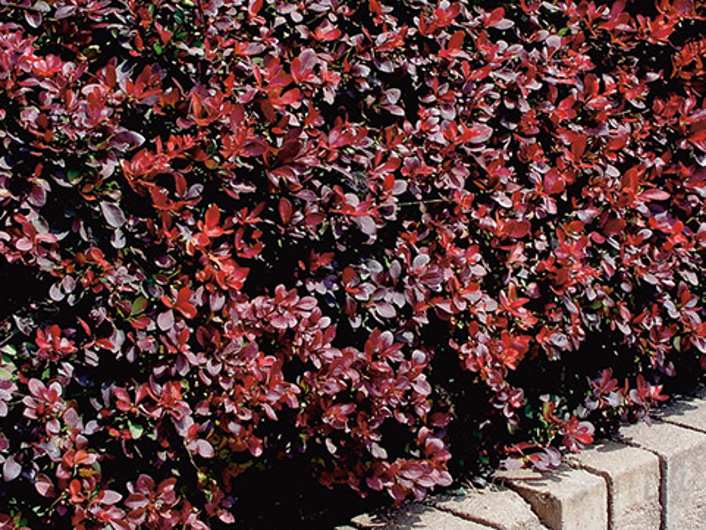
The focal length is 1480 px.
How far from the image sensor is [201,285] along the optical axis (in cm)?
258

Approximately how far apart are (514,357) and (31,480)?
1023 millimetres

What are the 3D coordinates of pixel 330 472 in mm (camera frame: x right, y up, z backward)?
(-41, -388, -2778)

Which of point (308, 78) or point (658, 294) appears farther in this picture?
point (658, 294)

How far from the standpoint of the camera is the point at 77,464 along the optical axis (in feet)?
7.80

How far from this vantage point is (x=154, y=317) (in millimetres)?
2515

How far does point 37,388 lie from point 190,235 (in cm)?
39

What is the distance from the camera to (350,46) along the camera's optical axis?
2881 mm

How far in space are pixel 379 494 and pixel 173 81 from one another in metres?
0.91

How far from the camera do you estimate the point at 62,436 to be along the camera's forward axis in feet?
7.82

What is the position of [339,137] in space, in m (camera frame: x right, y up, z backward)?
(-0.02, 0.24, -2.74)

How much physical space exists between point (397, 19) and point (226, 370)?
0.89m

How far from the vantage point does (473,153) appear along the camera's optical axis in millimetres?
2966

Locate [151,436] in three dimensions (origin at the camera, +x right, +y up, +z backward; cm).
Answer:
(-34, -29, -250)

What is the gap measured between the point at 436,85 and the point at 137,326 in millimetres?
855

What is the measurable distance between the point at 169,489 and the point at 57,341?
311 millimetres

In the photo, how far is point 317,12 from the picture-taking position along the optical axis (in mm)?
2864

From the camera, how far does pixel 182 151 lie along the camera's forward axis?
2.57 meters

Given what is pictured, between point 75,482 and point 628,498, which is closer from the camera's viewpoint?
point 75,482

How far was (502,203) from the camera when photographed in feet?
9.79
